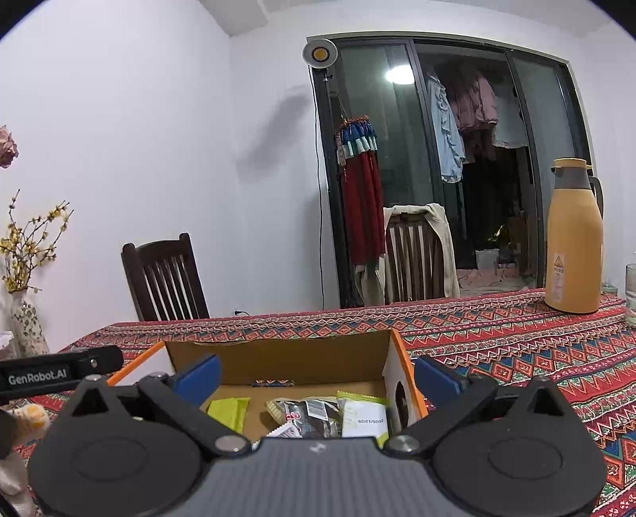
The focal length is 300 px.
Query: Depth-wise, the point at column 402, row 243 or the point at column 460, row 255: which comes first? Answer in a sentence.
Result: Comparing how far the point at column 402, row 243 and the point at column 460, row 255 are from the camera, the nearer is the point at column 402, row 243.
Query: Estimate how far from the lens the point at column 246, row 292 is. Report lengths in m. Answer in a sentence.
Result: The estimated depth of the point at column 246, row 292 from the camera is 1.90 m.
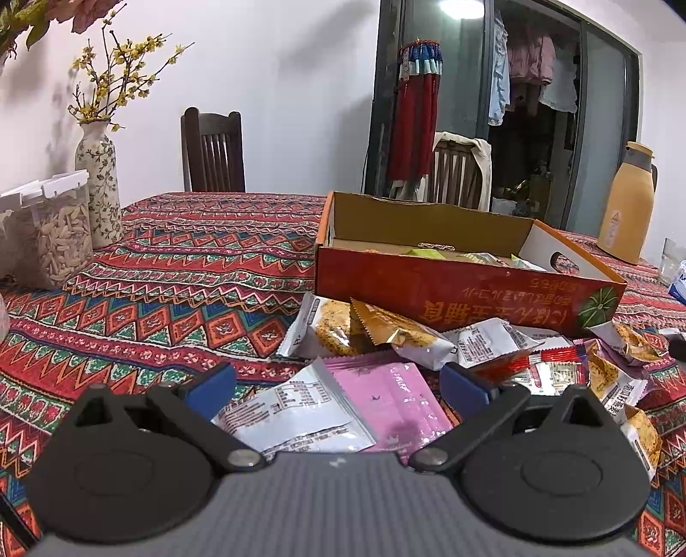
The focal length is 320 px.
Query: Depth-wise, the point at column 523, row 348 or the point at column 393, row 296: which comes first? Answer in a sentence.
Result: Comparing how far the point at column 523, row 348 and the point at column 393, row 296 are from the camera, the nearer is the point at column 523, row 348.
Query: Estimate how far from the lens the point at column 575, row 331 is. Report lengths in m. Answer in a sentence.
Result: The estimated depth of the point at column 575, row 331 from the camera is 0.27 m.
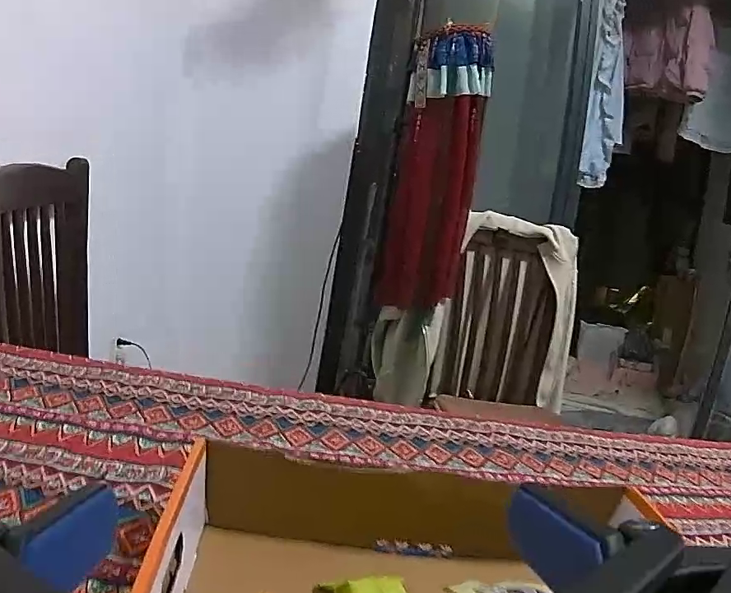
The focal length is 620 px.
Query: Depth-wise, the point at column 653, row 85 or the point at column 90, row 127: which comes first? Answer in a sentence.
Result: Comparing how far the point at column 653, row 85 and the point at column 90, row 127 are from the camera, the nearer is the point at column 90, row 127.
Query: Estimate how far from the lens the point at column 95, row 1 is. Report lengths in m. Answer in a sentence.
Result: The estimated depth of the point at column 95, row 1 from the camera is 1.05 m.
